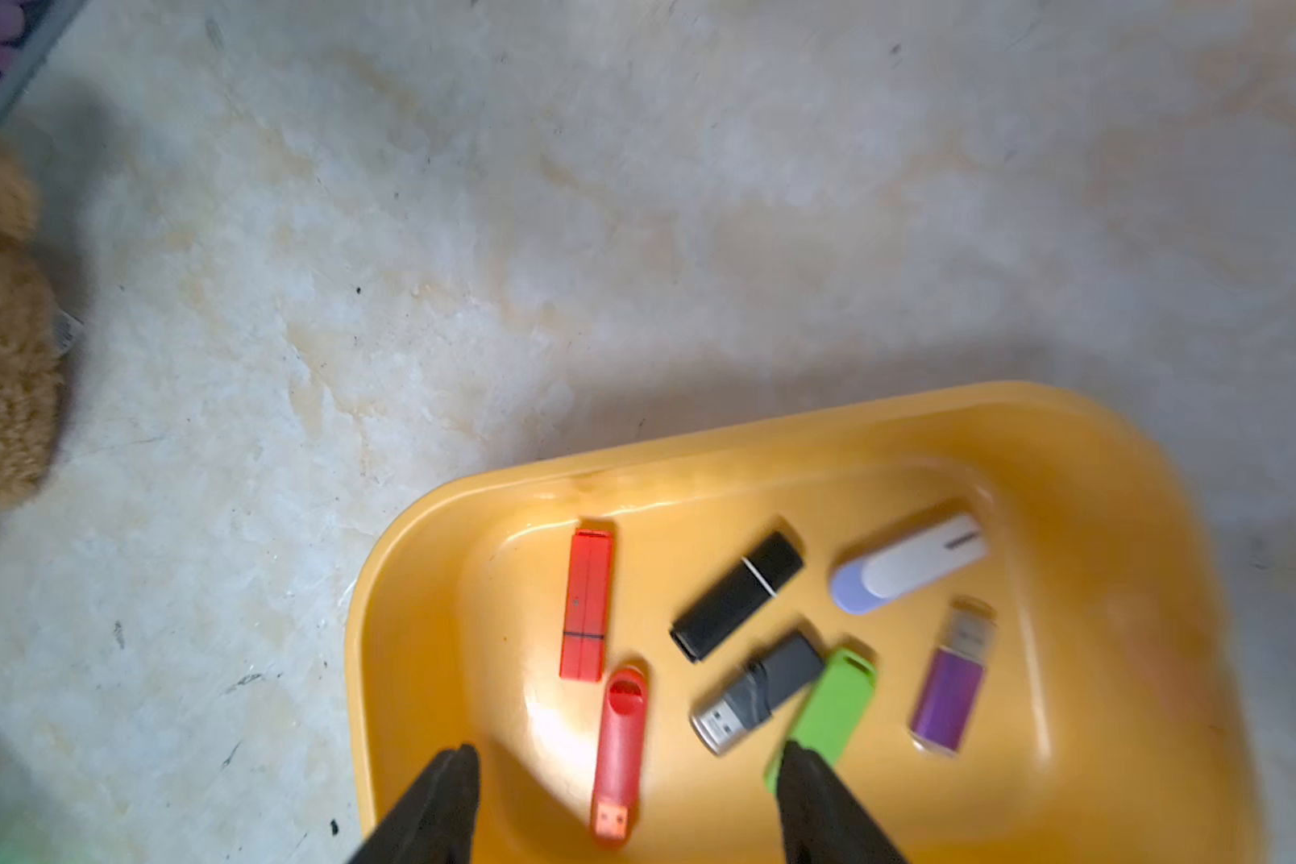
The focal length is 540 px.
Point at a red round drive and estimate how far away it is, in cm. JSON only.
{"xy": [621, 711], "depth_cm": 20.6}
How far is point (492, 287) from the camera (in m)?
0.225
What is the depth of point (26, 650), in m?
0.244
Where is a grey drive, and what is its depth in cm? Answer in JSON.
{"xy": [760, 690], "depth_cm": 20.3}
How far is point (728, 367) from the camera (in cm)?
21.5
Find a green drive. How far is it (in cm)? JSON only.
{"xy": [834, 702], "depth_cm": 19.8}
